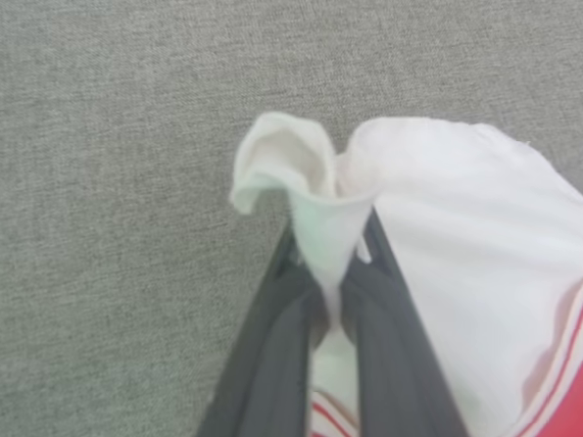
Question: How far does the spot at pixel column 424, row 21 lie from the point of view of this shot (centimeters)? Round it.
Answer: 20 cm

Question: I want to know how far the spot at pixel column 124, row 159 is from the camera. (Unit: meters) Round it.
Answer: 0.18 m

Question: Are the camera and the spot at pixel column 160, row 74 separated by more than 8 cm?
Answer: yes

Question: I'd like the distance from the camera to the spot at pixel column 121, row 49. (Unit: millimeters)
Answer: 188 mm

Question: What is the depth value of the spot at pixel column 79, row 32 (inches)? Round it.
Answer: 7 in

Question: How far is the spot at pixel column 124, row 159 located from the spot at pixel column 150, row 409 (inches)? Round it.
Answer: 3 in

